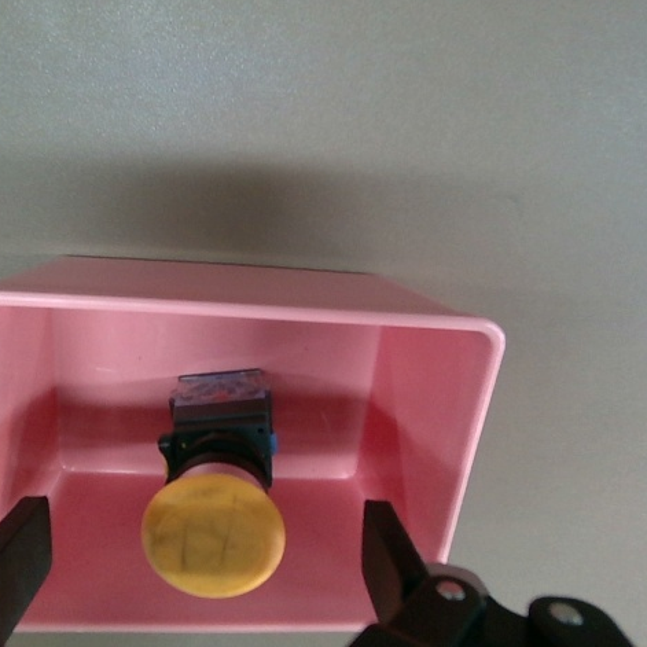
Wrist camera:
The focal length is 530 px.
* **the yellow cap width across (inches):** 1.5
* **camera depth of the yellow cap (inches):** 5.4
* **the pink square bin at (61, 357) → the yellow cap at (213, 533) length (inches):** 3.9
